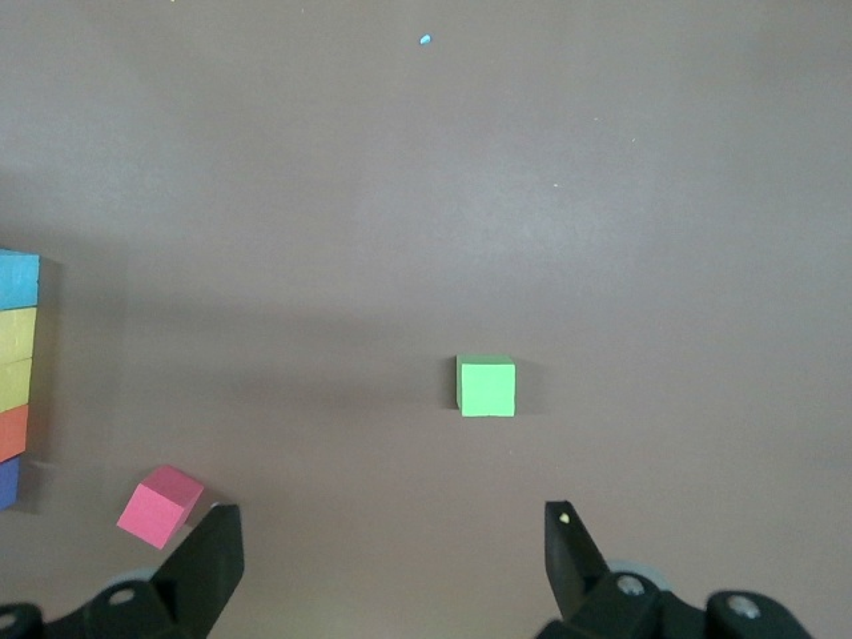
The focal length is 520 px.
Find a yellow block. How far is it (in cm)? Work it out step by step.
Pixel: (16, 322)
Endpoints: (17, 309), (17, 360)
Size in pixels = 360 − 309 = 51 px
Physical size ≈ 6.2 cm
Depth = focal length × physical size / size in pixels = 520 × 6.2 / 51 = 63.2 cm
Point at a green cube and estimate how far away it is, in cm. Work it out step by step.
Pixel: (483, 376)
Endpoints: (457, 385), (514, 385)
Size in pixels = 514 − 457 = 57 px
Physical size ≈ 6.3 cm
Depth = focal length × physical size / size in pixels = 520 × 6.3 / 57 = 57.5 cm
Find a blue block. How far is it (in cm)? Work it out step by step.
Pixel: (19, 266)
Endpoints: (19, 253), (19, 306)
Size in pixels = 306 − 253 = 53 px
Physical size ≈ 6.2 cm
Depth = focal length × physical size / size in pixels = 520 × 6.2 / 53 = 60.8 cm
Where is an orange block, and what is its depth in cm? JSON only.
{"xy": [13, 420], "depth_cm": 61.6}
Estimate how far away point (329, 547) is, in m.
0.658
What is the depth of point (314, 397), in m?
0.633
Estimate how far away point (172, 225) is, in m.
0.607
